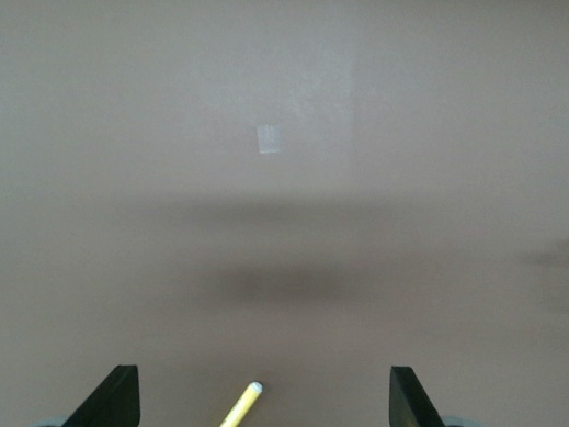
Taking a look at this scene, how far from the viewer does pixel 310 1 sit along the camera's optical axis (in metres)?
0.446

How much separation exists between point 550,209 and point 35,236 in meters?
0.596

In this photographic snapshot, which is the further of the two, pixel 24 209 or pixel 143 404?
pixel 143 404

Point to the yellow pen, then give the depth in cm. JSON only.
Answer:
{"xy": [228, 425], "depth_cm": 52.2}

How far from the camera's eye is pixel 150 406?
531 millimetres

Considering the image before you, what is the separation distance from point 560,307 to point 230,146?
43.4cm

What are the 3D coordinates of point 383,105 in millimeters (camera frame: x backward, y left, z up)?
(-463, -108, 117)

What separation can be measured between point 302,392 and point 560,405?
0.325 m

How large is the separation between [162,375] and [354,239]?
0.289 meters

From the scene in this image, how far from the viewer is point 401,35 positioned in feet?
1.476

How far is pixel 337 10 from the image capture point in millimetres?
447

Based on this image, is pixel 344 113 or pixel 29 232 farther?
pixel 29 232

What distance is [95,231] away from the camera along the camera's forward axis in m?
0.493

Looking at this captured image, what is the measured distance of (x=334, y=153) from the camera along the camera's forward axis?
0.473m

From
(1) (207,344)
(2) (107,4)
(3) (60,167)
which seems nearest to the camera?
(2) (107,4)

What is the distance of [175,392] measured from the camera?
52.7 centimetres

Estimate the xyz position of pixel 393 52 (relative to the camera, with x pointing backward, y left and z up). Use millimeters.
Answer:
(-453, -117, 173)

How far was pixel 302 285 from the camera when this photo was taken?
0.500 meters
